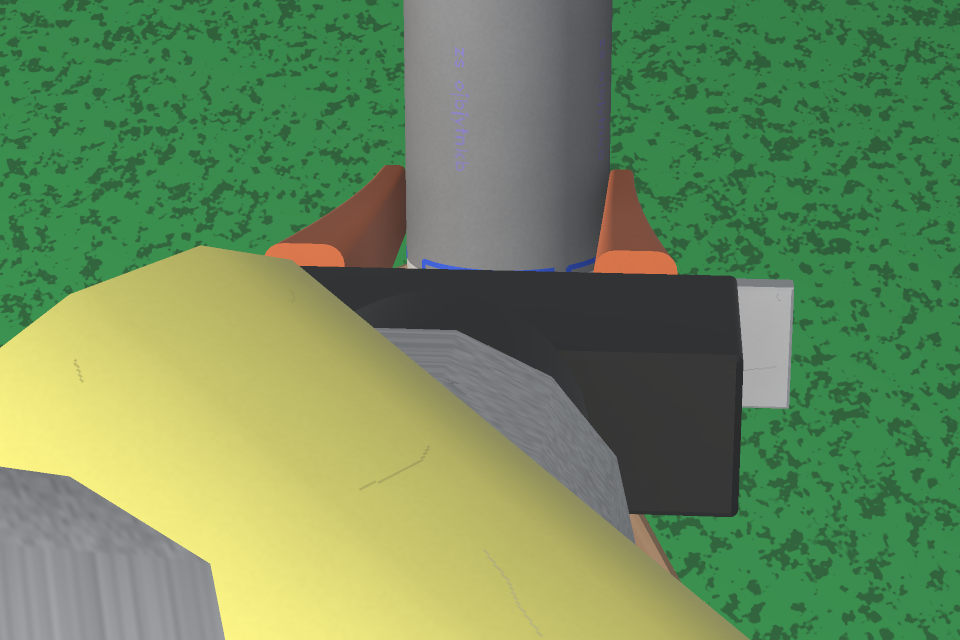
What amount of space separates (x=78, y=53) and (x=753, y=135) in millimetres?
553

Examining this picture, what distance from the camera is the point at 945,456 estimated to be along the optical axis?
1.58 m

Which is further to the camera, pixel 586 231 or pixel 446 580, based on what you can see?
pixel 586 231

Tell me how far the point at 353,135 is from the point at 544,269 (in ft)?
4.21

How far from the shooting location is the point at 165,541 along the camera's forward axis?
22.5 cm

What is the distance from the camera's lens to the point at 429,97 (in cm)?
48.5

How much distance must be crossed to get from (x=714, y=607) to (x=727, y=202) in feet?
1.14

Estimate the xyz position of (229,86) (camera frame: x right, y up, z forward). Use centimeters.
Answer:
(-20.2, 18.8, 179.5)

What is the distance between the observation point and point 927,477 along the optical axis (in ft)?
5.16

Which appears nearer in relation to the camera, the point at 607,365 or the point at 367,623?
the point at 367,623

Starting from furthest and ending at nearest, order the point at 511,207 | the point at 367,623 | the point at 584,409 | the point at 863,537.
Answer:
the point at 863,537, the point at 511,207, the point at 584,409, the point at 367,623

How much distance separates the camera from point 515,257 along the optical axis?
19.21 inches

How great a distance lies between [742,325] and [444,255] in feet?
0.34

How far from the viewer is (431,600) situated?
222mm

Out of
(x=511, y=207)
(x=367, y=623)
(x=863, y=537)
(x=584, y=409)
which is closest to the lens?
(x=367, y=623)

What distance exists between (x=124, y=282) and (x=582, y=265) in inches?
10.07

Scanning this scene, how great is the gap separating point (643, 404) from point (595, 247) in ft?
0.46

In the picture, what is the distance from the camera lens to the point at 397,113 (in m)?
1.77

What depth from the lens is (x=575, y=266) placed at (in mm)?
494

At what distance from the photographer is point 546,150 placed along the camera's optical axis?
18.98 inches

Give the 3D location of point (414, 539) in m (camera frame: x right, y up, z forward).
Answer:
(-0.007, -0.022, 0.228)

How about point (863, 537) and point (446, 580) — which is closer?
point (446, 580)

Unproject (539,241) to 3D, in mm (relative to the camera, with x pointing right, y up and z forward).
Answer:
(13, 17, 488)
